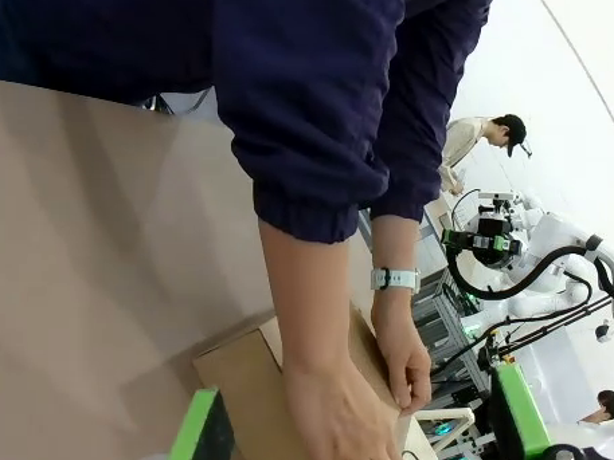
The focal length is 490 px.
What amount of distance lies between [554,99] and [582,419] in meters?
2.634

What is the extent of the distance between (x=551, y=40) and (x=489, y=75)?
64.4 cm

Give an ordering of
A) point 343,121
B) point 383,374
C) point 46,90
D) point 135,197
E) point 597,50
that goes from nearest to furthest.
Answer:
point 343,121 → point 46,90 → point 135,197 → point 383,374 → point 597,50

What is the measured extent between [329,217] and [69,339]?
21.8 centimetres

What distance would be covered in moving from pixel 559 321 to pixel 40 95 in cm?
285.0

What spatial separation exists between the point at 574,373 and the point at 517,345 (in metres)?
0.426

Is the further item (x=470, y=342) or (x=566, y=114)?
(x=566, y=114)

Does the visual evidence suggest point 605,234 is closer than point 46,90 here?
No

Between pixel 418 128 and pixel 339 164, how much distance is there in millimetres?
355

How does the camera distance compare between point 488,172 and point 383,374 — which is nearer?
point 383,374

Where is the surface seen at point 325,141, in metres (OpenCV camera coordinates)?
(0.012, -0.061, 0.331)

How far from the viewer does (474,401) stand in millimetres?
2494

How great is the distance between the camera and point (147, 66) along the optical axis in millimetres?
488

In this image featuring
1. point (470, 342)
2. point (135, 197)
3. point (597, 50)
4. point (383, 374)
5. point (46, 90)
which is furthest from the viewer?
point (597, 50)

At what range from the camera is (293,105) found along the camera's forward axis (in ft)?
1.069

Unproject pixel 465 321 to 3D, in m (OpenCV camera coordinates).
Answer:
(0.845, 0.488, 2.488)

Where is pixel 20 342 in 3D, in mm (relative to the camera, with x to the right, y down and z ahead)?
(-201, 75, 294)

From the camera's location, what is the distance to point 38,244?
1.136ft

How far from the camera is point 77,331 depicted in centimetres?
34.5

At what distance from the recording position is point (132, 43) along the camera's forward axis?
45.6 cm

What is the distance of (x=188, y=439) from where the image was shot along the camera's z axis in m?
0.121

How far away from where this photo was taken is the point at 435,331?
2909 millimetres

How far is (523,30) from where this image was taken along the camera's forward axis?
3655mm
